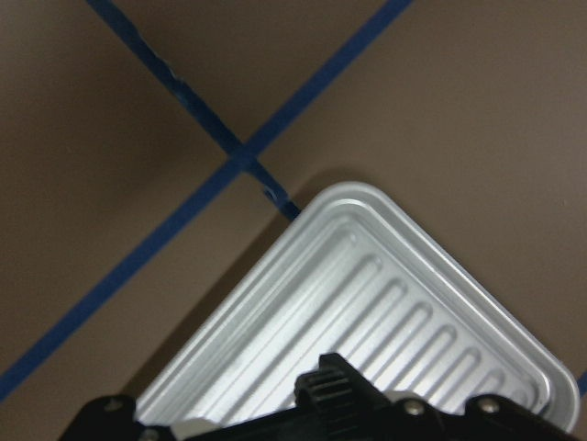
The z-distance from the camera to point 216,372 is 0.233 meters.
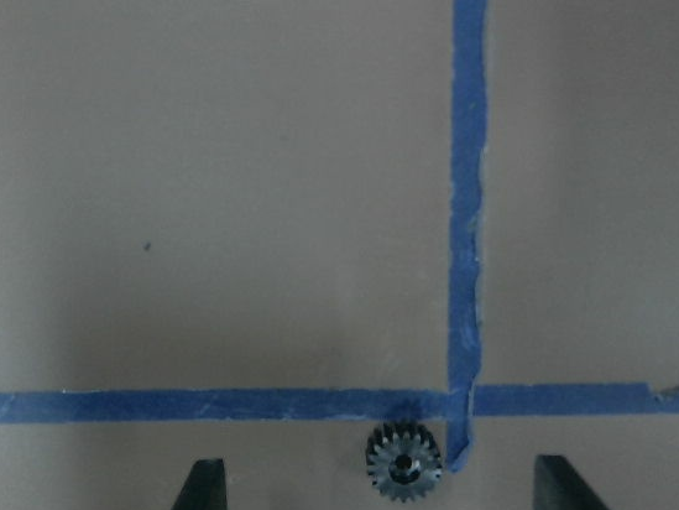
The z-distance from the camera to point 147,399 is 0.174 meters.
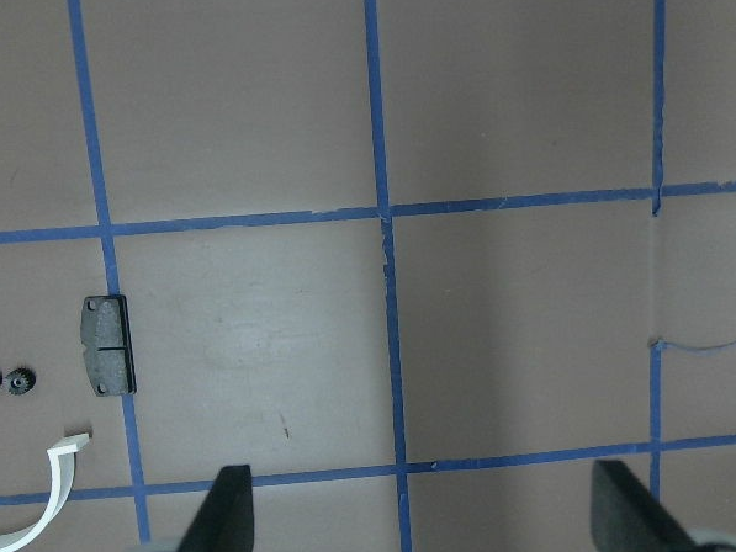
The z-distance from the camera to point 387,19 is 0.473 meters.
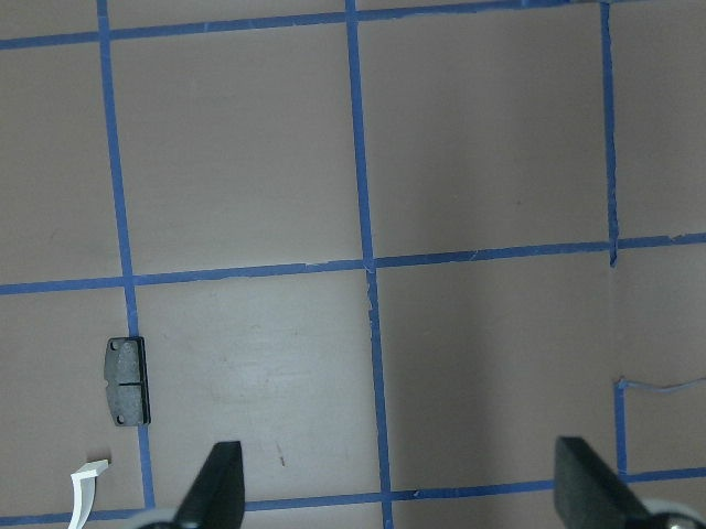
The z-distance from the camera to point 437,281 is 0.509 meters.
